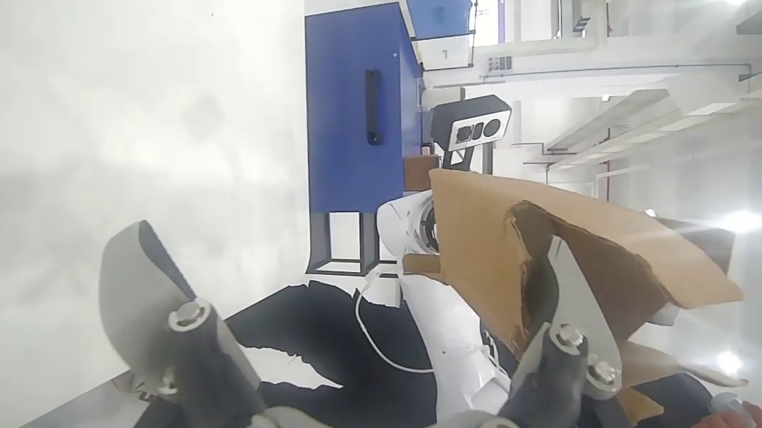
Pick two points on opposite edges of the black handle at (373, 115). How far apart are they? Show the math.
Physical size ≈ 14.3 cm
Opposite edges: (372, 69), (374, 145)
Apparent size = √((374 − 372)² + (145 − 69)²) = 76 px
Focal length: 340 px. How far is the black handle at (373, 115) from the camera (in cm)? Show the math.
Depth = focal length × physical size / apparent size = 340 × 14.3 / 76 = 64.0 cm
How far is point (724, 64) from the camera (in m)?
4.269
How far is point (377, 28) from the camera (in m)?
0.633
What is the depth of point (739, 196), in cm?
392.6
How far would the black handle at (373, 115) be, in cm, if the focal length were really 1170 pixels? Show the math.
Depth = focal length × physical size / apparent size = 1170 × 14.3 / 76 = 220.1 cm
